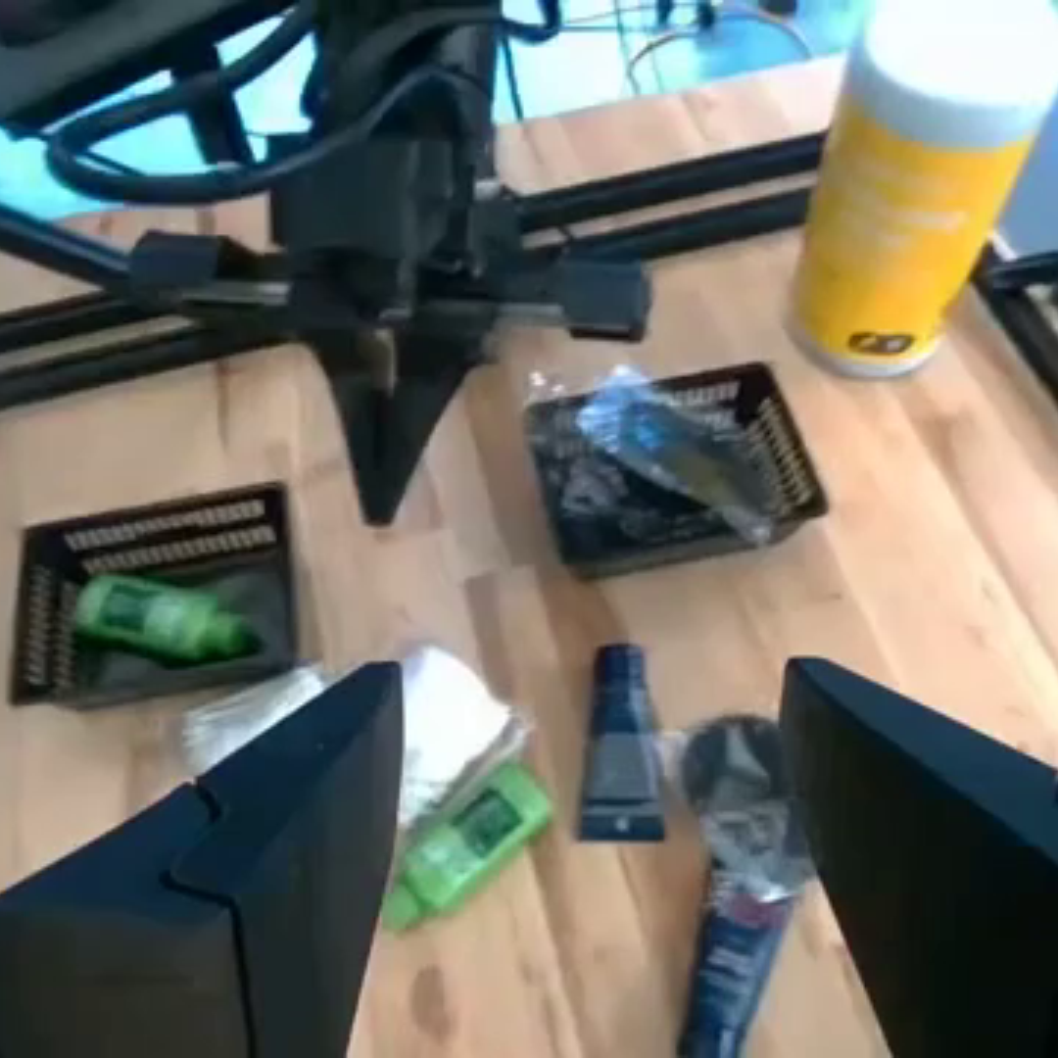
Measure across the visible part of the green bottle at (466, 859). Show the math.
Real span ≈ 3.6 cm
Opposite edges: (436, 825), (485, 880)
Apparent span = √((485 - 436)² + (880 - 825)²) = 74 px
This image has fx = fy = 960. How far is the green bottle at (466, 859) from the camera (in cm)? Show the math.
Distance from the camera = focal length · real span / apparent span = 960 · 3.6 / 74 = 46.7 cm
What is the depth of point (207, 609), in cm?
54.6
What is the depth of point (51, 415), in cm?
65.9
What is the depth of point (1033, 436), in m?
0.610
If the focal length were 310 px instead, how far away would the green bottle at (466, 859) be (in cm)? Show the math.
Distance from the camera = focal length · real span / apparent span = 310 · 3.6 / 74 = 15.1 cm
